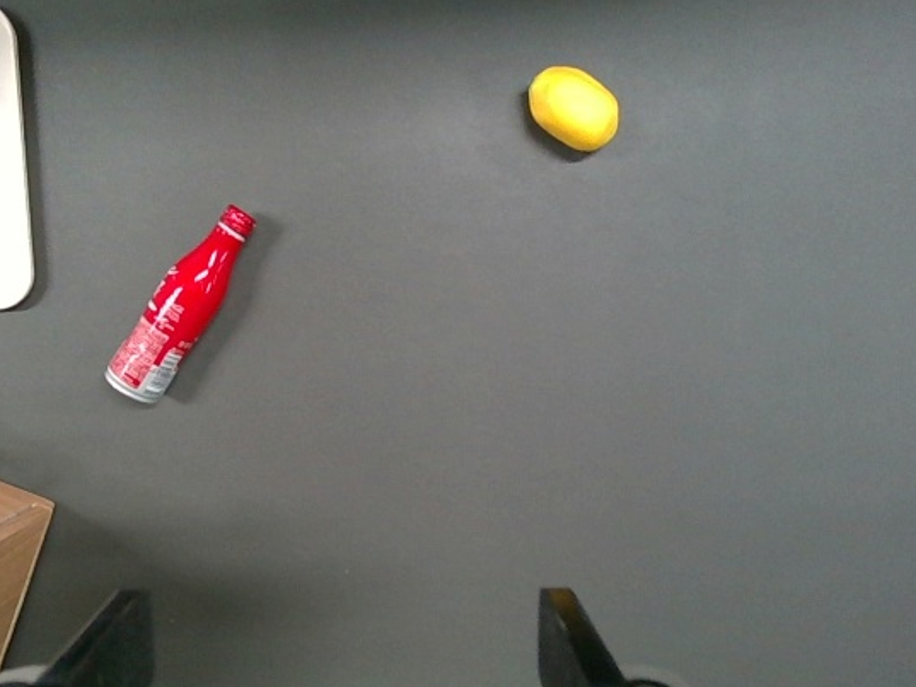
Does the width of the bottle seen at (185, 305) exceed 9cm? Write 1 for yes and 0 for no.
0

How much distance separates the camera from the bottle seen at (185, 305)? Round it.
~55cm.

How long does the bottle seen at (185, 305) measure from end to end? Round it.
~19cm.

